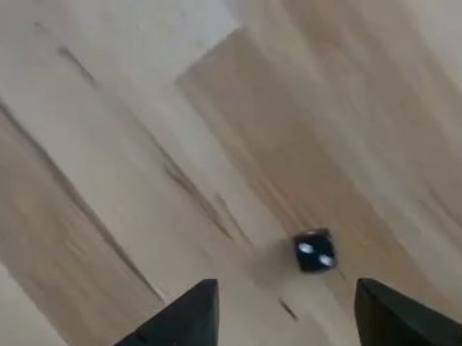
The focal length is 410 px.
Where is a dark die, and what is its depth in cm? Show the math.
Pixel: (313, 253)
Edge pixels: (310, 232), (320, 272)
Span in pixels = sqrt((320 - 310)^2 + (272 - 232)^2) = 41 px
True span: about 1.5 cm
Depth = focal length * true span / span in pixels = 410 * 1.5 / 41 = 15.0 cm
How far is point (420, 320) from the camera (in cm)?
7.8
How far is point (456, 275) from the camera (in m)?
0.157
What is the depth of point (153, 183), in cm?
15.9
